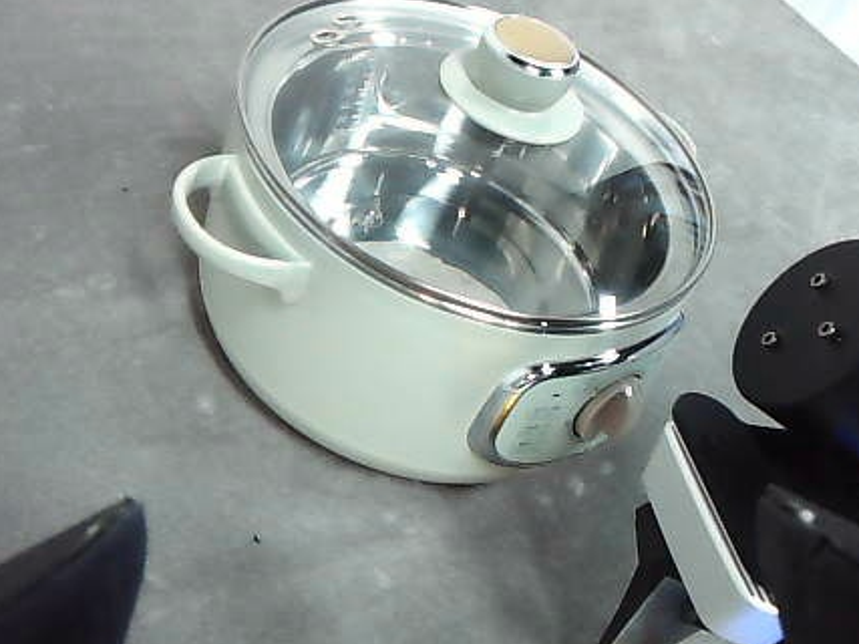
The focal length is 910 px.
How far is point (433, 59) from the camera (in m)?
0.492
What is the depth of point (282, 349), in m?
0.407
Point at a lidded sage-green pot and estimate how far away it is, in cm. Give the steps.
Location: (401, 361)
Edges: (228, 135), (660, 351)
Size in the image = √((660 - 228)² + (351 - 135)²) = 483 px
Physical size ≈ 21.3 cm
Distance from the camera = focal length · physical size / size in the image = 910 · 21.3 / 483 = 40.1 cm
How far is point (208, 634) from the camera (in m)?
0.383
